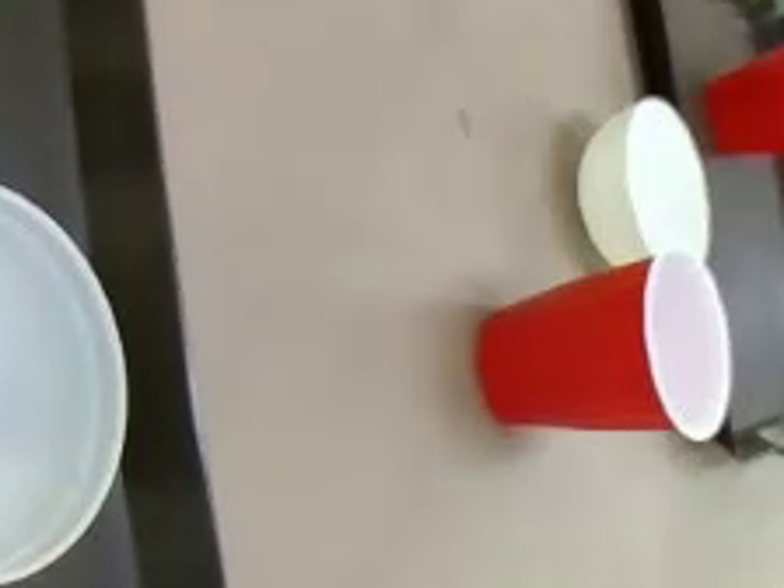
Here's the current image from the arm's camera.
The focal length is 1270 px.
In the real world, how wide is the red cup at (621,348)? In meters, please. Roughly 0.078 m
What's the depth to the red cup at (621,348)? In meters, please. Roughly 0.620 m
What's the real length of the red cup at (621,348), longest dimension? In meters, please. Roughly 0.135 m
